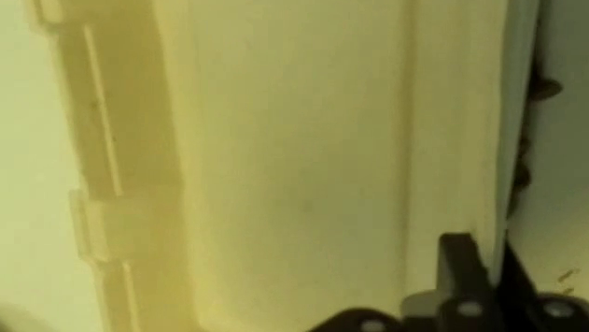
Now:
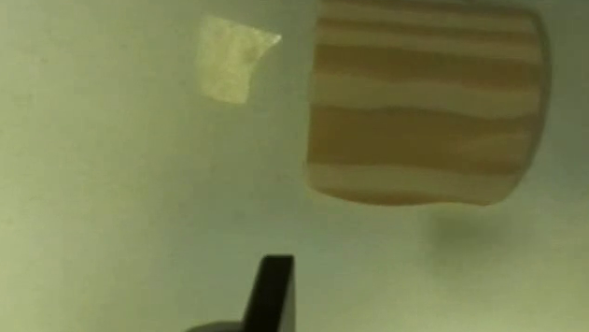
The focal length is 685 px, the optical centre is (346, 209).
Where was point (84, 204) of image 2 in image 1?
hidden
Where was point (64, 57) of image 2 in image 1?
out of view
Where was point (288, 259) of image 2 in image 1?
on the gripper
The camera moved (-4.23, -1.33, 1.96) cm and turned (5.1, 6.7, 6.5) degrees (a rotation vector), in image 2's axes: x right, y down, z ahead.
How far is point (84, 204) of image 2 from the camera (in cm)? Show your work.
Match in image 1: hidden, so can't triangulate
Estimated depth ~ 20.9 cm
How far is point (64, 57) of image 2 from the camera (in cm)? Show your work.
Match in image 1: out of view, so can't triangulate
Estimated depth ~ 19.5 cm
